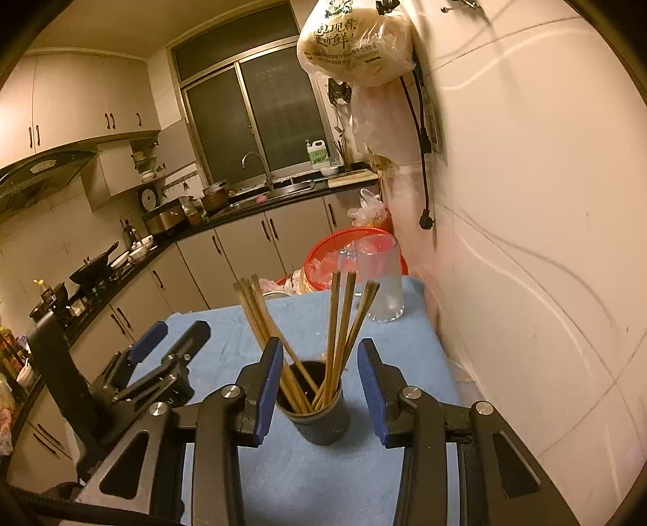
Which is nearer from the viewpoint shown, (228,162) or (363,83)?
(363,83)

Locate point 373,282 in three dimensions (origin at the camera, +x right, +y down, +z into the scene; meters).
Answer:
(0.046, 0.003, 0.208)

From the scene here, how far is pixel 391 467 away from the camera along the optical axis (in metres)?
0.23

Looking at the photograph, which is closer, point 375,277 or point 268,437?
point 268,437

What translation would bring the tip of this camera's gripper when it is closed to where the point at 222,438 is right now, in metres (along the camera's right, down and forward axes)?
(-0.029, 0.010, -0.071)

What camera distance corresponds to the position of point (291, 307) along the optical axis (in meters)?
0.57

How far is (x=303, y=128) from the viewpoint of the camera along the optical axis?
170.7cm

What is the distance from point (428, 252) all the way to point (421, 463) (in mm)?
732

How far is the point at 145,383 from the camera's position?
0.443 feet

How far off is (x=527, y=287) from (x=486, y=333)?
0.17 metres

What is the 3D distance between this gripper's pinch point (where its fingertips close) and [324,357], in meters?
0.30

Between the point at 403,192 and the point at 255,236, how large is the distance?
3.225 feet

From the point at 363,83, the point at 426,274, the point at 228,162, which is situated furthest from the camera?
the point at 228,162

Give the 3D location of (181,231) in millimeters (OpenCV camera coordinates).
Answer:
(-975, -339, 1549)

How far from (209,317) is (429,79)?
752 millimetres

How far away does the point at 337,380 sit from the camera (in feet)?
0.80

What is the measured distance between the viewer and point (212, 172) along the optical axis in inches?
74.25

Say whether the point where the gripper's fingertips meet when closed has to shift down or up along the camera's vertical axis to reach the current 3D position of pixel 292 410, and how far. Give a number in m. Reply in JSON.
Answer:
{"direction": "down", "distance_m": 0.123}

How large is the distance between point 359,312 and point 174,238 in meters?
1.69

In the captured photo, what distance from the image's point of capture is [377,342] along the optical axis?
1.371ft

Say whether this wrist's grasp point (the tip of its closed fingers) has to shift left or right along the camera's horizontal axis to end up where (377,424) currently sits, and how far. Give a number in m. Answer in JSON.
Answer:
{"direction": "right", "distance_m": 0.020}

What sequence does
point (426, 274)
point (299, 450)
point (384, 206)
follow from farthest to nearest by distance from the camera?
point (384, 206) > point (426, 274) > point (299, 450)

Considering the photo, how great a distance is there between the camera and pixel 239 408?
0.246ft

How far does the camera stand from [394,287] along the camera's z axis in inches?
16.71

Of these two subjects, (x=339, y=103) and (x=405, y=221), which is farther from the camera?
(x=339, y=103)

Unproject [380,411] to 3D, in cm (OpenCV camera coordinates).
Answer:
(2.2, 4.7, 7.8)

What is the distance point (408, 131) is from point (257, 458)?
688 mm
